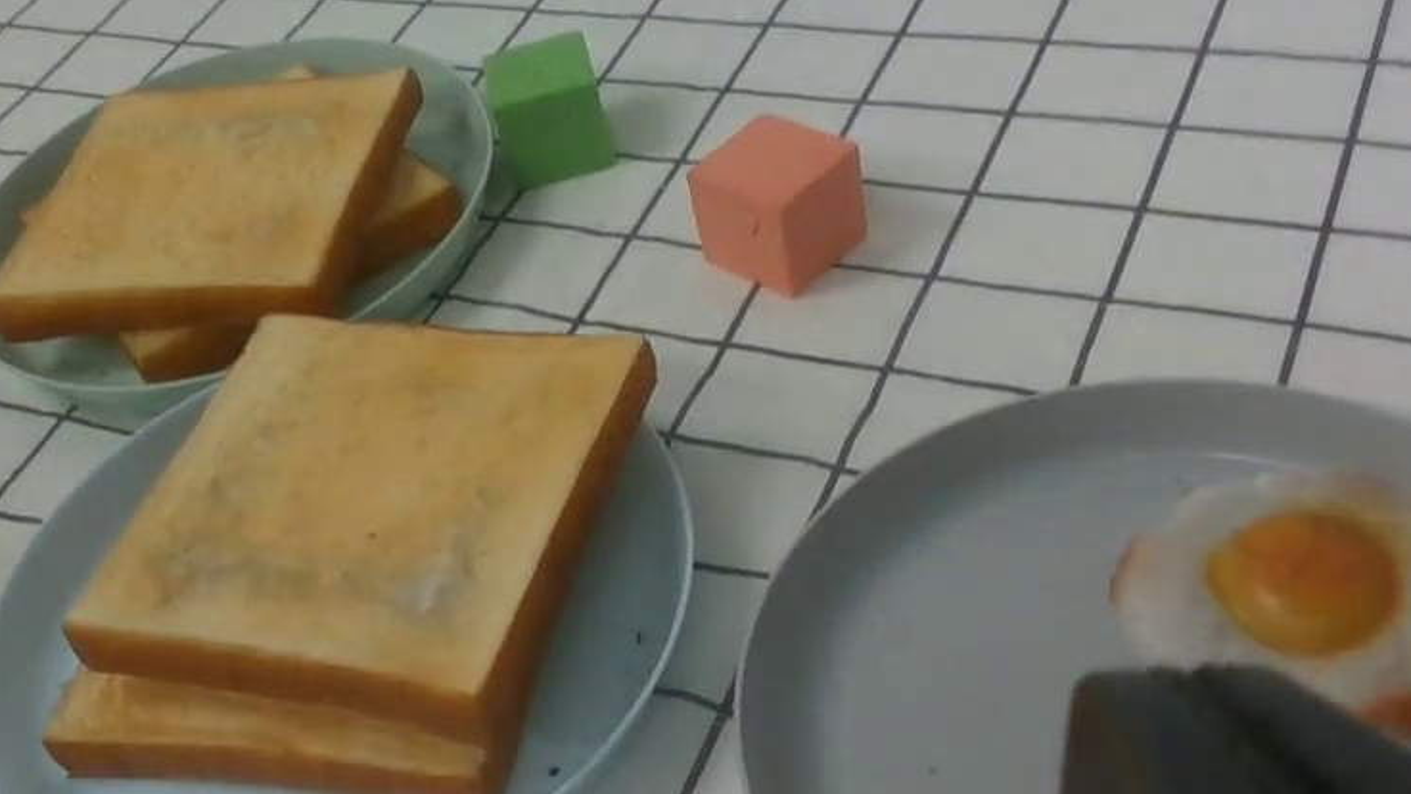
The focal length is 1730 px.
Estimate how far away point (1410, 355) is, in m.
0.43
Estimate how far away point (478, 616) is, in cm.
38.8
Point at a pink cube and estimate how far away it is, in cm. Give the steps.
Location: (775, 188)
Edges: (710, 260), (852, 142)
Apparent size = sqrt((852 - 710)^2 + (260 - 142)^2) = 185 px
Real size ≈ 5.4 cm
Depth = focal length * real size / apparent size = 1730 * 5.4 / 185 = 50.5 cm
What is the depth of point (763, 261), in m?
0.51
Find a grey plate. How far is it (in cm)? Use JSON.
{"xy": [938, 624], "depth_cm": 40.7}
